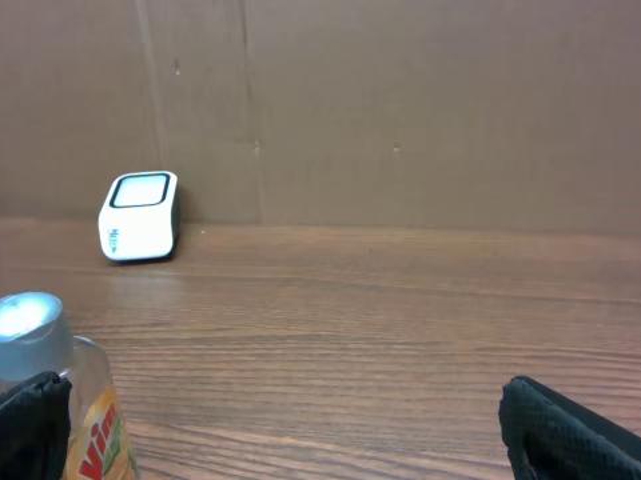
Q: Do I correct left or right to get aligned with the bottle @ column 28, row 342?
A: Should be left.
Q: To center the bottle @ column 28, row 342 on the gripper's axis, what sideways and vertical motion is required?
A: The gripper should go 10.4cm to the left and 3.6cm down.
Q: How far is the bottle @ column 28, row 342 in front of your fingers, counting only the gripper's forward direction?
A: About 6.4cm, forward only.
